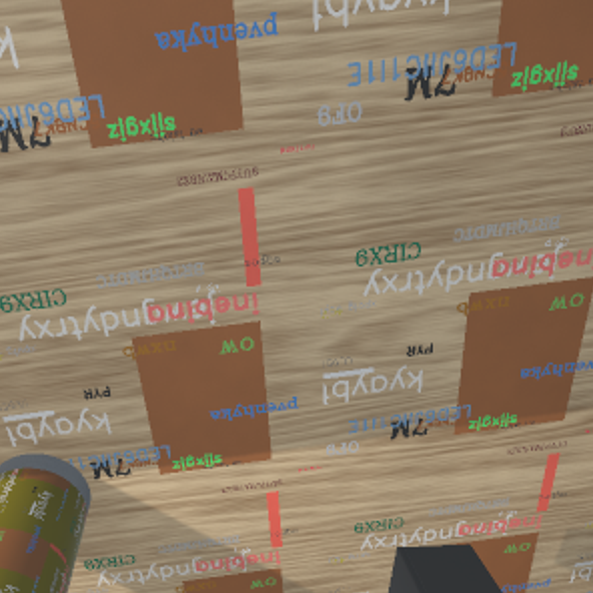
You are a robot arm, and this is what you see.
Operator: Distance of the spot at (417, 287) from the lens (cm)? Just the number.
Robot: 29.5
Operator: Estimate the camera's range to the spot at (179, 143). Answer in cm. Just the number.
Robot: 24.7
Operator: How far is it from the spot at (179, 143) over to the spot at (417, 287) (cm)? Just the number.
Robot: 14.9
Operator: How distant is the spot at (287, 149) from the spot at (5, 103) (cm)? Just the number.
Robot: 13.2
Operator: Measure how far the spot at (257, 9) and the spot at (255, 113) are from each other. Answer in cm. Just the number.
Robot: 4.0
